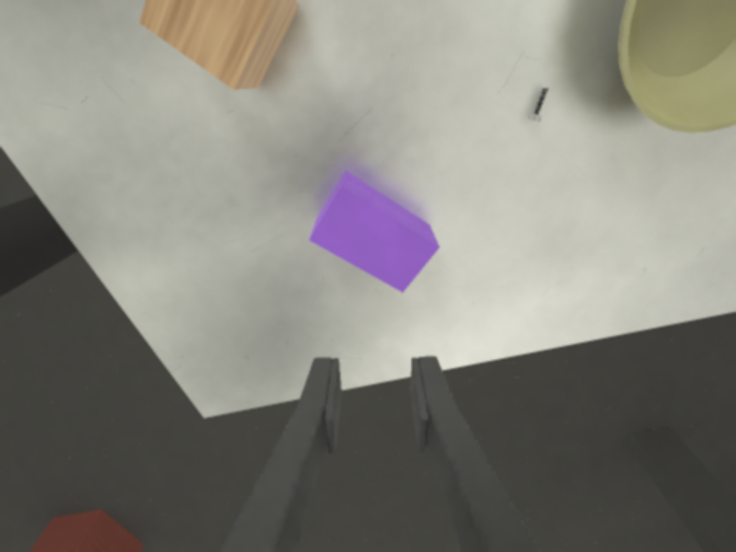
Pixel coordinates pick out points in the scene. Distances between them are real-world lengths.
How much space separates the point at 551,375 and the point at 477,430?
425mm

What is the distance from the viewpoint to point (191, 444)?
164.2cm

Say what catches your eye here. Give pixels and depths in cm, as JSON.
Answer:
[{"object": "bolt", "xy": [535, 114], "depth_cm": 21.4}, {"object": "block", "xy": [374, 233], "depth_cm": 21.5}, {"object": "bowl", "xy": [680, 62], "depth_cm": 20.2}]

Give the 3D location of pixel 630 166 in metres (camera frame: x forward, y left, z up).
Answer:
(0.235, -0.177, 0.074)

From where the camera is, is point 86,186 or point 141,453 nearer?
point 86,186

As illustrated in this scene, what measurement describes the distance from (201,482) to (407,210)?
2.10 metres

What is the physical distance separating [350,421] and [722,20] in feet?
5.31

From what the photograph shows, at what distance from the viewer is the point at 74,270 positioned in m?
1.18

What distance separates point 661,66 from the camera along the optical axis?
0.668 ft

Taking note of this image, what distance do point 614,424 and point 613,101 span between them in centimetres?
186.6

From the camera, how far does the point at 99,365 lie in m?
1.40

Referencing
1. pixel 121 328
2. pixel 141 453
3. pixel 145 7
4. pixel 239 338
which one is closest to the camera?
pixel 145 7

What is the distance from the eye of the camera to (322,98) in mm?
214

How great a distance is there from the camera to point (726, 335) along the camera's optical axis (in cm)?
134.4

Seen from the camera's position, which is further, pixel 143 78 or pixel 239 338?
pixel 239 338

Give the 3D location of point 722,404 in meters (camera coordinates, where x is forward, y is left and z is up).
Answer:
(1.534, -1.563, -0.567)

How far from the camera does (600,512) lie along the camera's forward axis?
196.2 centimetres

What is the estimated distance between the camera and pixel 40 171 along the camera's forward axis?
0.23 metres
